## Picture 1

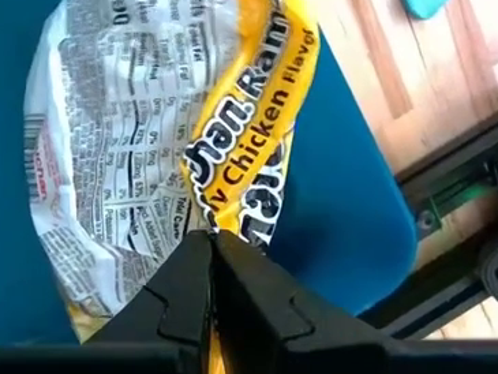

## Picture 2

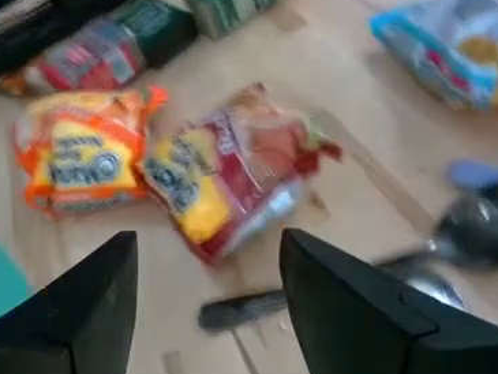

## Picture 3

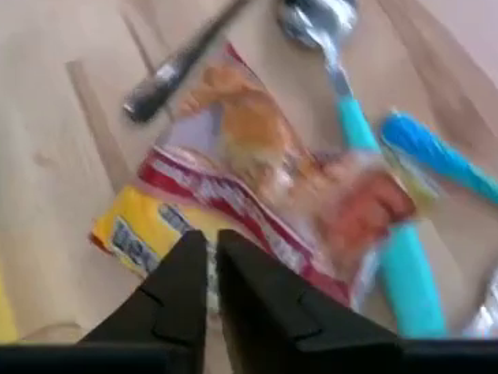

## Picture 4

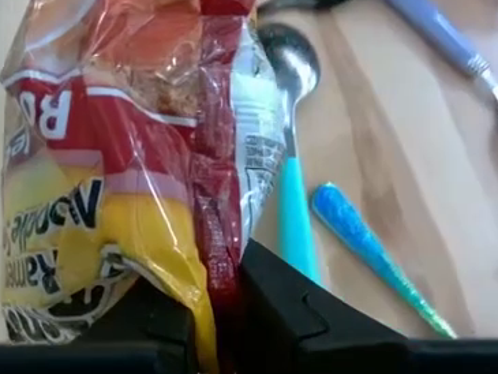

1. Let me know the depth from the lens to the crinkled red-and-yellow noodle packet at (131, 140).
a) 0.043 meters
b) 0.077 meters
b
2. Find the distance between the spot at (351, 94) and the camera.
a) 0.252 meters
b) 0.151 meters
a
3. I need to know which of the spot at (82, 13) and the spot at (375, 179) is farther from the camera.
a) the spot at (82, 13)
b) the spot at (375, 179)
b
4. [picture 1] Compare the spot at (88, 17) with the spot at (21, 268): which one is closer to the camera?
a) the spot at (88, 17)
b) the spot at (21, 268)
a
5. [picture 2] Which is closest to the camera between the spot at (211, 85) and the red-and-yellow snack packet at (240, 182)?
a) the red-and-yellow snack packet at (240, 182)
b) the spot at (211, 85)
a
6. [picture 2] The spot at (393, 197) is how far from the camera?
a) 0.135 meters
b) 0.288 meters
b
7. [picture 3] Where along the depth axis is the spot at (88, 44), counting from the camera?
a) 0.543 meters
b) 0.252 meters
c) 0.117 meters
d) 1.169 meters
b
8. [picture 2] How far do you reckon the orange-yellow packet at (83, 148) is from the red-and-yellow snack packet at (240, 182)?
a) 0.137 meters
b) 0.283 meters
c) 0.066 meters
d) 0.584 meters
a
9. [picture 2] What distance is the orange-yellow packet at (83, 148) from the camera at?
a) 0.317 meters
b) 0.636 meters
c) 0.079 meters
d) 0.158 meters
a
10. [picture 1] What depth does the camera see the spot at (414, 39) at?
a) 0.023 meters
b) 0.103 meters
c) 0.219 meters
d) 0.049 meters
c
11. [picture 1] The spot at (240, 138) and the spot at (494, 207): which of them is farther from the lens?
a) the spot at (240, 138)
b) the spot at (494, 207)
b
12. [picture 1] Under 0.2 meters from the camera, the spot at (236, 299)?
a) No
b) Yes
b
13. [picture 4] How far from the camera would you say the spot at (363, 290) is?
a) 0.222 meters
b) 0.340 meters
a
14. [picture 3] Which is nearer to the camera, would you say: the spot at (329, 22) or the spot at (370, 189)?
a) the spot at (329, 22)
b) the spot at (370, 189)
b
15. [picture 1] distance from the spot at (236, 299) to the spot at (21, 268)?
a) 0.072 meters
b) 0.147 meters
b
